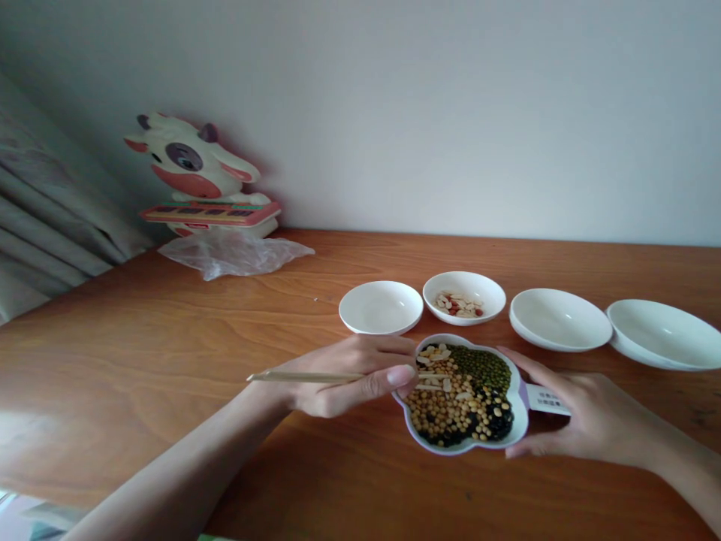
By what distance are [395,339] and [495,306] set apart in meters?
0.199

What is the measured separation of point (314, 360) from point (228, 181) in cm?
52.9

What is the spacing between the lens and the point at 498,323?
1.133ft

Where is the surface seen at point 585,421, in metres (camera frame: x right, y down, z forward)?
(0.195, 0.175, 0.171)

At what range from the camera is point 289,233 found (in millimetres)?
623

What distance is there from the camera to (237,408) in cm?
21.3

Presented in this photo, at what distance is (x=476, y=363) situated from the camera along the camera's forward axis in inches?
10.22

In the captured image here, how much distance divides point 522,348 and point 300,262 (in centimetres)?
45.0

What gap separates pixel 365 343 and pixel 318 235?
446mm

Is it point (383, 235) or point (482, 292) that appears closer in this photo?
point (482, 292)

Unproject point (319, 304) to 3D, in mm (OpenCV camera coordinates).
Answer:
(-68, 78, 418)

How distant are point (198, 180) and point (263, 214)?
147 mm

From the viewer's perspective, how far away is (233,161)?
0.509 metres

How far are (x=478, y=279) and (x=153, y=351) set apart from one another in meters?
0.487

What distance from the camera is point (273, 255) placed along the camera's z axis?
19.53 inches

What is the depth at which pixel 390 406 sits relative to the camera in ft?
0.841

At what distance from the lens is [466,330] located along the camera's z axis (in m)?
0.346

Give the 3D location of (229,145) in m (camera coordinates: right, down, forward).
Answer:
(-0.248, -0.319, 0.504)

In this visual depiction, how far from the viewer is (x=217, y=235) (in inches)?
22.32
